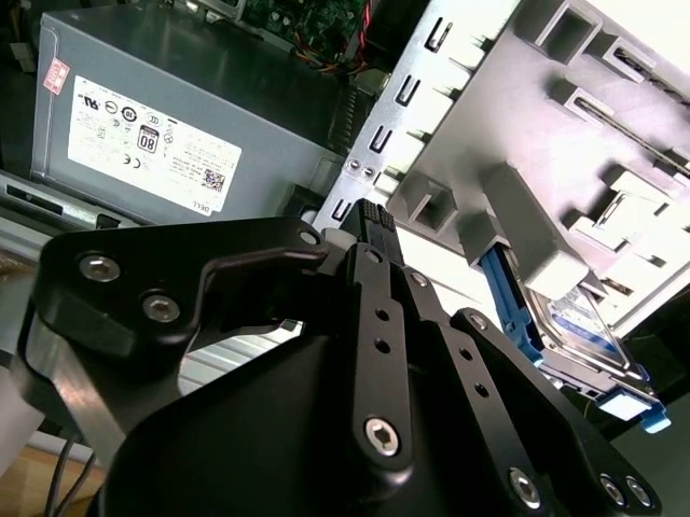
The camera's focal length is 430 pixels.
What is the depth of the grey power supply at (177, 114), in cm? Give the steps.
Real size ≈ 13.9 cm
Opposite edges: (37, 105), (335, 125)
Apparent size = √((335 - 37)² + (125 - 105)²) = 299 px
Distance from the camera = focal length × real size / apparent size = 430 × 13.9 / 299 = 20.0 cm
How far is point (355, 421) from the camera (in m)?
0.064
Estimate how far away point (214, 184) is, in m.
0.210
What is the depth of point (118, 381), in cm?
6.8
